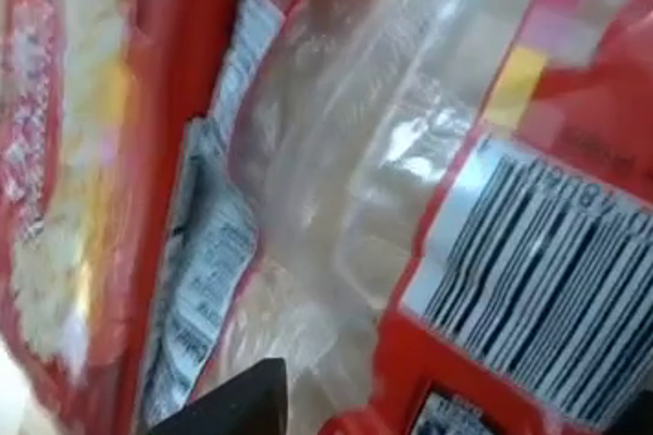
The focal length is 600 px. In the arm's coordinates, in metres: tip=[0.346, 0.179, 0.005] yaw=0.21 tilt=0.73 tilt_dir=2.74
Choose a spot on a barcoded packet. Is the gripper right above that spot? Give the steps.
Barcoded packet: at (569, 298)
Where the gripper would land: (431, 383)
Offset right in the image: about 0.033 m
Offset up in the image: about 0.014 m
Image right, in the arm's axes = (cos(yaw), sin(yaw)) = (cos(0.21), sin(0.21)) = (0.978, 0.208)
Image up, in the arm's axes = (-sin(yaw), cos(yaw)) = (-0.208, 0.978)
Move = offset right * image right + offset up * image up = 0.033 * (0.978, 0.208) + 0.014 * (-0.208, 0.978) = (0.029, 0.021) m
Target = tip + move = (0.346, 0.179) + (0.029, 0.021) = (0.375, 0.200) m
Length of the move = sqrt(0.029^2 + 0.021^2) = 0.036 m
Lined up (within 0.02 m)? 0.036 >= 0.02, so no
